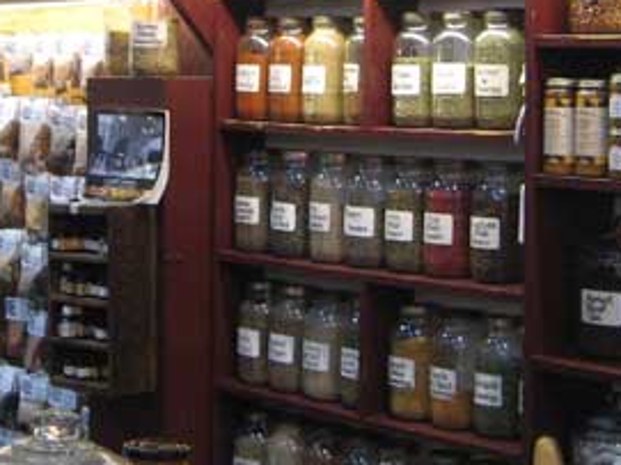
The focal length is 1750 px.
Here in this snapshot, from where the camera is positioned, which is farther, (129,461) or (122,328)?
(122,328)

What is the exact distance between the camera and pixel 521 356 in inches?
167

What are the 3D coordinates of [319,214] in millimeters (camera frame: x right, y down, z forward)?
(25, -49, 4734)

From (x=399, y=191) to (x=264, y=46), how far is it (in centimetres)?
67

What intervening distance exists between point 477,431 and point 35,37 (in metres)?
2.15

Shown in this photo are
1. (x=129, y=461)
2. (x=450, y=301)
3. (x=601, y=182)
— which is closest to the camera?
(x=129, y=461)

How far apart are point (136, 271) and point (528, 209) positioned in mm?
1344

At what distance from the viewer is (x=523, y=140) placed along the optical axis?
4.11 meters

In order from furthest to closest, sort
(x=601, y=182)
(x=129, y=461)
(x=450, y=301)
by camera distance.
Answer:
1. (x=450, y=301)
2. (x=601, y=182)
3. (x=129, y=461)

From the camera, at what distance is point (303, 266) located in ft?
15.6

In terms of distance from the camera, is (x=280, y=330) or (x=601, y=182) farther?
(x=280, y=330)

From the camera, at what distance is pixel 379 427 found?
455 cm

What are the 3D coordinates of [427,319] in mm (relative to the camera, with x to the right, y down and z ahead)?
(304, 227, 4556)

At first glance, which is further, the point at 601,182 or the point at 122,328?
the point at 122,328

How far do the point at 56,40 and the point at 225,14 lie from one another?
773mm

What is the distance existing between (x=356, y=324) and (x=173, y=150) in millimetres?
732

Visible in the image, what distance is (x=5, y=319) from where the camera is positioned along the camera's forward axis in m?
5.58

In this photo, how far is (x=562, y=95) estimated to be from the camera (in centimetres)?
397

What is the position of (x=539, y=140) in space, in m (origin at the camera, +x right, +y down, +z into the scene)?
(0.52, -0.21, 4.03)

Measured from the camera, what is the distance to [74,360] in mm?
5068

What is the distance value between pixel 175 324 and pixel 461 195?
1054 mm

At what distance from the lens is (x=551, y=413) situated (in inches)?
160

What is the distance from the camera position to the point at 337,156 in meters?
4.76
